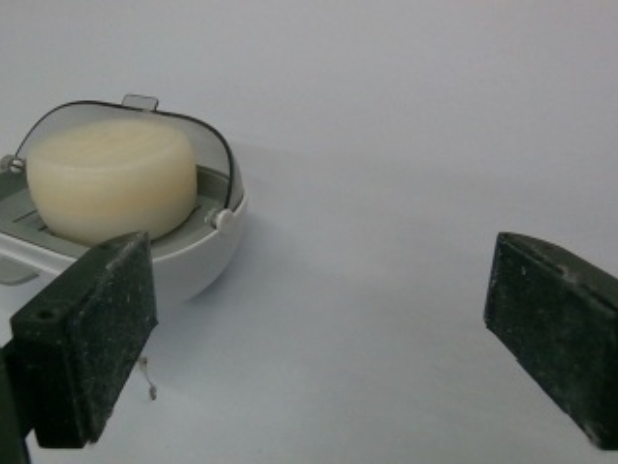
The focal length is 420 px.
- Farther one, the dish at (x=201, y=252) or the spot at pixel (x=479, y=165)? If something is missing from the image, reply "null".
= spot at pixel (x=479, y=165)
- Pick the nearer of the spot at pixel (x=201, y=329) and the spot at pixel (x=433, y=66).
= spot at pixel (x=201, y=329)
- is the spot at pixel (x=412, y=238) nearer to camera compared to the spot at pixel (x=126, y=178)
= no
